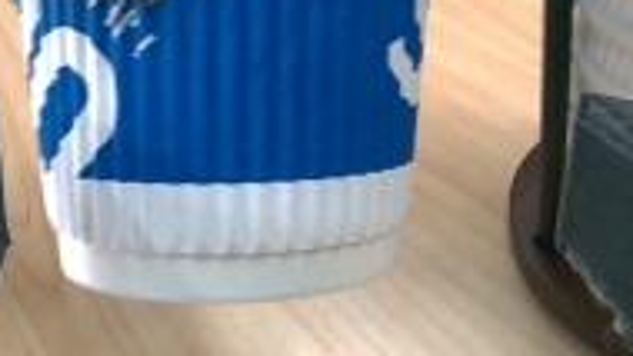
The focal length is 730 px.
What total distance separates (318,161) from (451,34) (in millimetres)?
264

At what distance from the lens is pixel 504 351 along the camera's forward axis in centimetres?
20.8

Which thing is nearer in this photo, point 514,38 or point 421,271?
point 421,271

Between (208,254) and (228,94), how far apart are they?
19 millimetres

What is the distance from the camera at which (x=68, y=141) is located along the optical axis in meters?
0.081

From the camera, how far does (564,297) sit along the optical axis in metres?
0.207

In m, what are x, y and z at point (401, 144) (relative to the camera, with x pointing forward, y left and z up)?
(0.091, -0.010, 0.004)

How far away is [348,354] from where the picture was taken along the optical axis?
21.2 centimetres

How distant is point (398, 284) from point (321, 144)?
153mm

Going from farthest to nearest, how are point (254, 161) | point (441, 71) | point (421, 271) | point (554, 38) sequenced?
point (441, 71), point (421, 271), point (554, 38), point (254, 161)

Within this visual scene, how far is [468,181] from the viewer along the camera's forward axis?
0.845 feet

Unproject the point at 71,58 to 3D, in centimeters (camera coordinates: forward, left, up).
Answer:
(8.2, 2.9, 1.4)

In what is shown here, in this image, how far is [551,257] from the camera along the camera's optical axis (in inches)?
8.49

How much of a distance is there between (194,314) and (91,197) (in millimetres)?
151

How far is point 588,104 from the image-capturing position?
11.2 cm

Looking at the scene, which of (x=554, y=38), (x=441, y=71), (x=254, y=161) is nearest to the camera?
(x=254, y=161)

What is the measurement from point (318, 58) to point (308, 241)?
0.021 meters

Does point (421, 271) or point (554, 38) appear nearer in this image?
point (554, 38)

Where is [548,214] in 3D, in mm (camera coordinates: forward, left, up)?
(209, -62, -9)

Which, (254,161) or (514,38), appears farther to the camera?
(514,38)

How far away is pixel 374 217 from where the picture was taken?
0.088 m

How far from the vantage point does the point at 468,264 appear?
231mm
